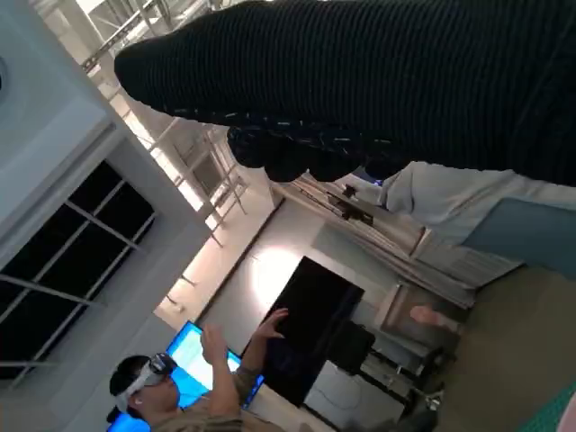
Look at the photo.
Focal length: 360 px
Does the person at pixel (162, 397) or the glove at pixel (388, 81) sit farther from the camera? Probably the person.
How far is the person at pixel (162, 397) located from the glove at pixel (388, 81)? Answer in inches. 49.9 in
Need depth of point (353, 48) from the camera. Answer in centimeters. Estimated at 6.3 cm.
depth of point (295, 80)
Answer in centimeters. The depth is 6.8 cm.
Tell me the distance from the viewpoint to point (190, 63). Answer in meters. Point (190, 63) sits about 0.078 m away.
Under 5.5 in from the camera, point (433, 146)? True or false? true
